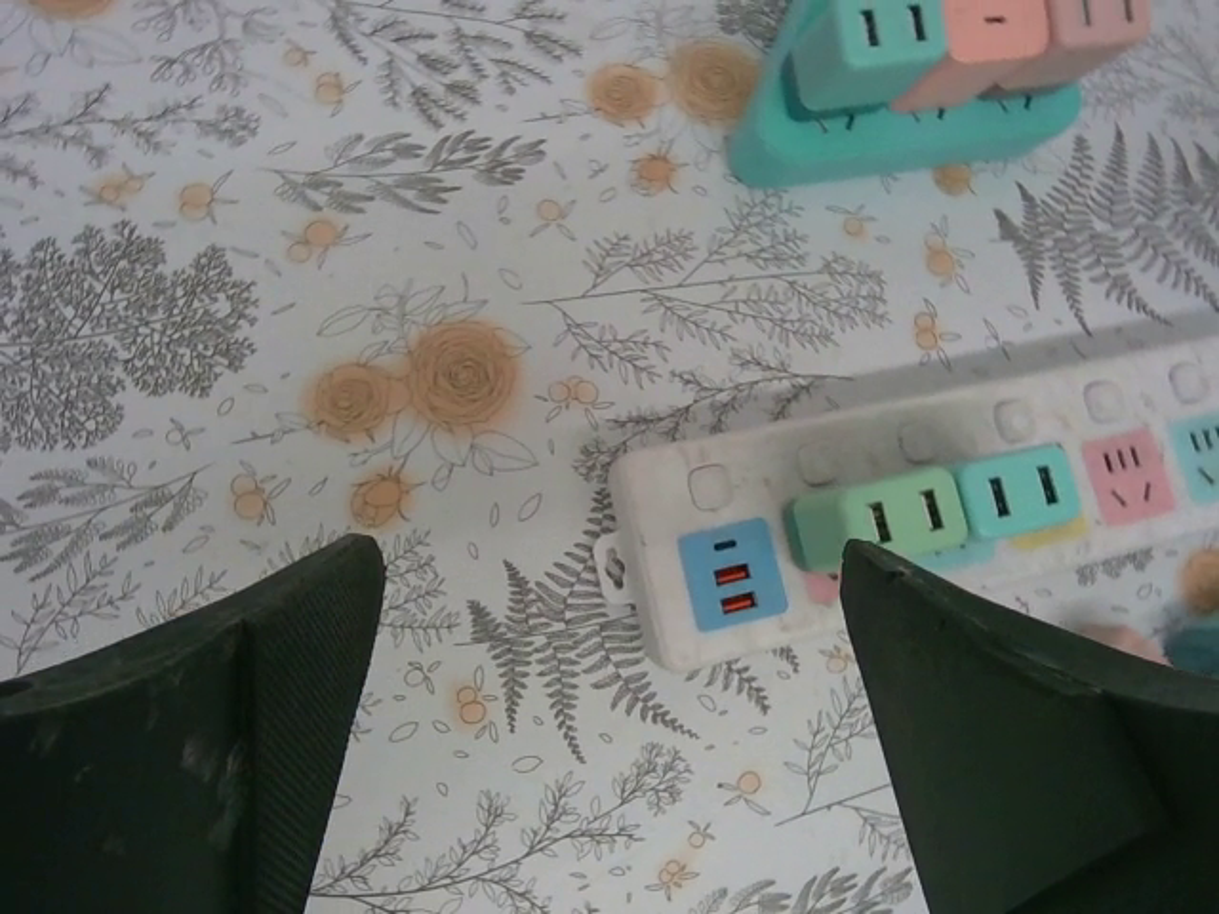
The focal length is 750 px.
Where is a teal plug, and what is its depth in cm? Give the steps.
Pixel: (865, 48)
Opposite edges: (791, 56), (943, 56)
Size in the image = 943 − 791 = 152 px
Actual size ≈ 5.2 cm
Depth = focal length × actual size ÷ size in the image = 750 × 5.2 ÷ 152 = 25.7 cm
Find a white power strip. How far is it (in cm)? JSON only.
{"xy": [1132, 419], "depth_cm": 29.5}
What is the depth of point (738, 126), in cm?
30.9
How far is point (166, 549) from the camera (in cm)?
26.1
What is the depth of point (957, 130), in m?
0.306
